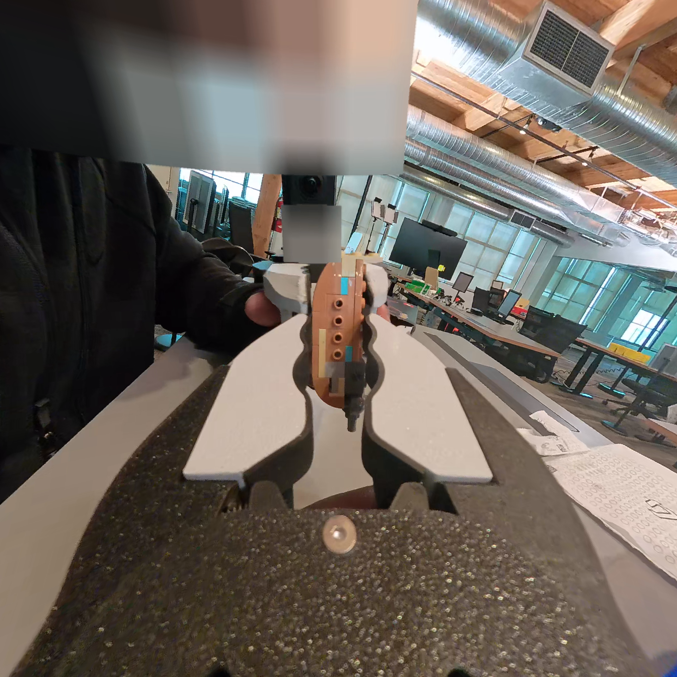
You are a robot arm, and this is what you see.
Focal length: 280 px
Which is the more distant of the spot at (611,21) and the spot at (439,153)?
Answer: The spot at (439,153).
Depth reading at the spot at (473,136)? A rough figure will do.
Answer: ~14 feet.
Now determine: the spot at (644,365) or the spot at (139,240), which is farther from the camera?
Answer: The spot at (644,365).
